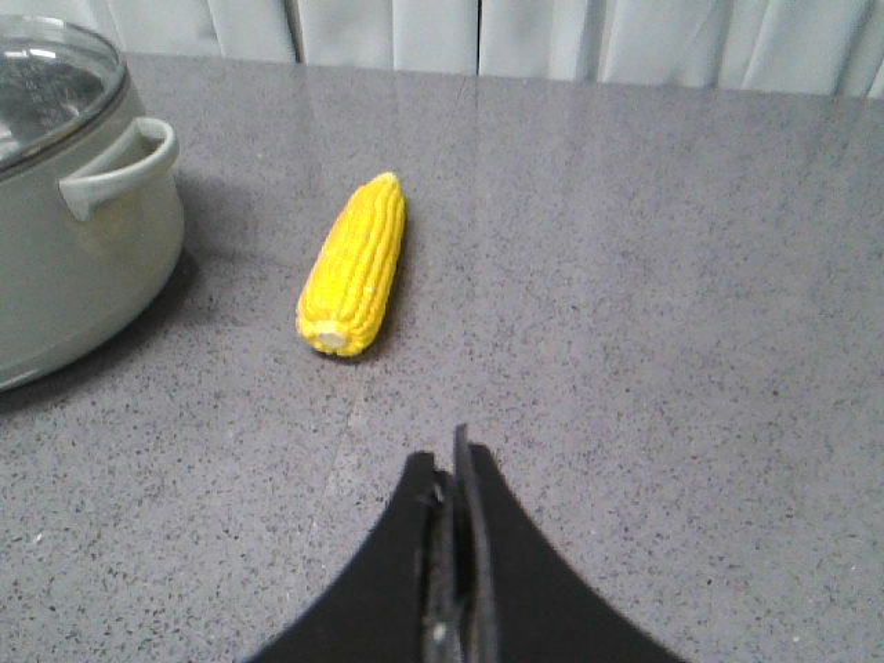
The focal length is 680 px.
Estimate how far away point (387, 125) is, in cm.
64.1
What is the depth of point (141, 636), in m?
0.29
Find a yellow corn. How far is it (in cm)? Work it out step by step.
Pixel: (341, 304)
Opposite edges: (321, 250), (393, 274)
Size in the image = sqrt((393 - 321)^2 + (274 - 250)^2) = 76 px
Actual size ≈ 4.7 cm
Depth = focal length * actual size / size in the image = 680 * 4.7 / 76 = 42.1 cm
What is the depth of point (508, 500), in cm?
9.4
